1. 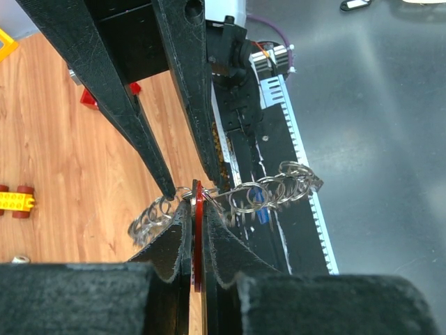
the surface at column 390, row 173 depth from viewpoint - 18.2 inches
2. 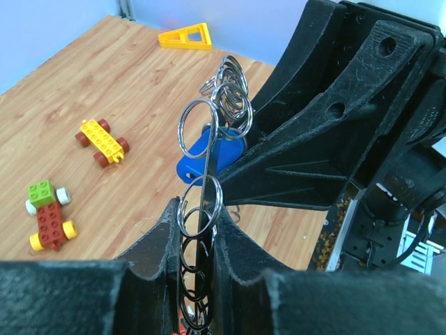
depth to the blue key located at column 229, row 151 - 5.8 inches
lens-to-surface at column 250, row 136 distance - 6.7 inches
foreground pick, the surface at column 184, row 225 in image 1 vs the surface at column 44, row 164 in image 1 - the surface at column 184, row 225 in image 1
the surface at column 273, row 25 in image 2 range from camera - 27.3 inches
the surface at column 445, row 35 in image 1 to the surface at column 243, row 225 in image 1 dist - 16.9 inches
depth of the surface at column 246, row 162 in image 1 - 19.9 inches
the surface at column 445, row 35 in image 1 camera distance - 19.3 inches
